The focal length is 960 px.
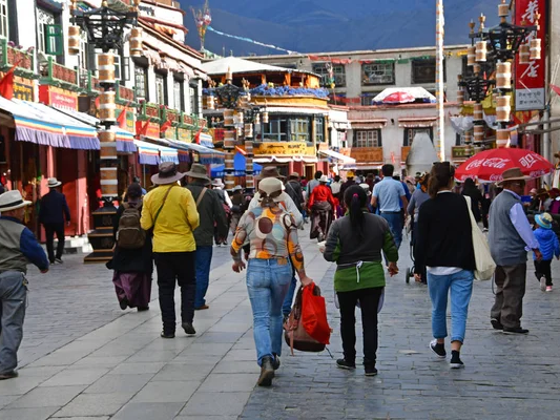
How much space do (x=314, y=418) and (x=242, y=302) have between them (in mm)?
6066

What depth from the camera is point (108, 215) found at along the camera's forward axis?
775 inches

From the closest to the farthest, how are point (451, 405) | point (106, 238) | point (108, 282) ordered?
1. point (451, 405)
2. point (108, 282)
3. point (106, 238)

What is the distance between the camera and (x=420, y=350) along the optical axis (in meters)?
8.72

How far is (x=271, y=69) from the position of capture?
193 ft

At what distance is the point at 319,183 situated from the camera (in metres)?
23.8

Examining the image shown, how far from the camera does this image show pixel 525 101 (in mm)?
30350

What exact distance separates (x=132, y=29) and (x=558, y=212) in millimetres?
10279

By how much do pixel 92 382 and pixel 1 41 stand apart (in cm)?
1538

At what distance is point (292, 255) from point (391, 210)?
8.18 meters

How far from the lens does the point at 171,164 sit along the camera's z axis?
981cm

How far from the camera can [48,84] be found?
23.9 metres

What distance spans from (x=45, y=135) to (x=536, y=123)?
11.8 meters

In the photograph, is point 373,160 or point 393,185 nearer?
point 393,185

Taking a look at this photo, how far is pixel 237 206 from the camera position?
83.0ft

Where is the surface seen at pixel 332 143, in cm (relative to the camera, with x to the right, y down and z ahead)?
(367, -467, 6718)

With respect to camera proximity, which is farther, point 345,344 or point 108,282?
point 108,282

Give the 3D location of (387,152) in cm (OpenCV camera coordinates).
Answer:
(795, -425, 7136)

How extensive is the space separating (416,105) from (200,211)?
6009 centimetres

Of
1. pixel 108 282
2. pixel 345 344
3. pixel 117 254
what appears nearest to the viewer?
pixel 345 344

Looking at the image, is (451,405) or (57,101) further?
(57,101)

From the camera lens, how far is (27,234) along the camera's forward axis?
315 inches

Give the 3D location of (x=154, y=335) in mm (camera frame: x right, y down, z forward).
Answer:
(-1275, 1280, 9774)
